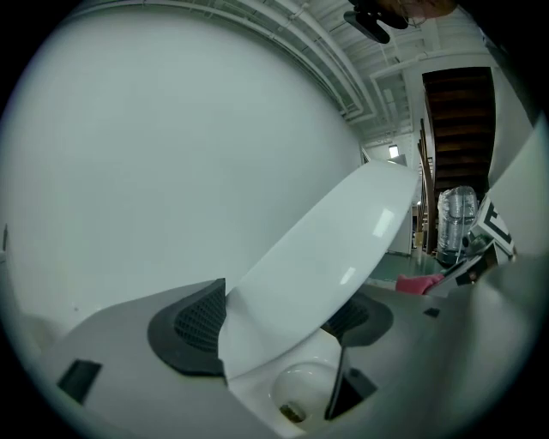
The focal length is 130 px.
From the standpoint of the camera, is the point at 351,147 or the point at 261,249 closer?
the point at 261,249

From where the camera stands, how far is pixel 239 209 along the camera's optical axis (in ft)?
1.914

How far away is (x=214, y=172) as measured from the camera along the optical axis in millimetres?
514

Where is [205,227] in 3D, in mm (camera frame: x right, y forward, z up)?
(-282, 489, -36)

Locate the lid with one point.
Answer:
[326,249]

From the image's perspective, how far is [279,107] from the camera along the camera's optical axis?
2.500 ft

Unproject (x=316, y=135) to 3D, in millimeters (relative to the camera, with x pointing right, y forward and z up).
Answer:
(371, 1017, 756)

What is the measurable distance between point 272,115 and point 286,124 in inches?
4.78

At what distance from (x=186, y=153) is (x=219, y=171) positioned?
15.9 cm

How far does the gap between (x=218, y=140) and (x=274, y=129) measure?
39.5 centimetres

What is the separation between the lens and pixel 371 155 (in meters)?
2.442

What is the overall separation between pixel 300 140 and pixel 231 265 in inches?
37.56

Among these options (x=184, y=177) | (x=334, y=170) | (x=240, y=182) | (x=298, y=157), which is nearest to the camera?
(x=184, y=177)

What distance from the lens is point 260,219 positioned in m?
0.649

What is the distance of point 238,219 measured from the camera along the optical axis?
22.71 inches

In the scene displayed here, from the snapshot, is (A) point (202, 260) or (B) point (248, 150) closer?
(A) point (202, 260)

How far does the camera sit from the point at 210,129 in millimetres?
497

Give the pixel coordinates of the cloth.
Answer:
[418,282]

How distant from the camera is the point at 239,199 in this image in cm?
58.5
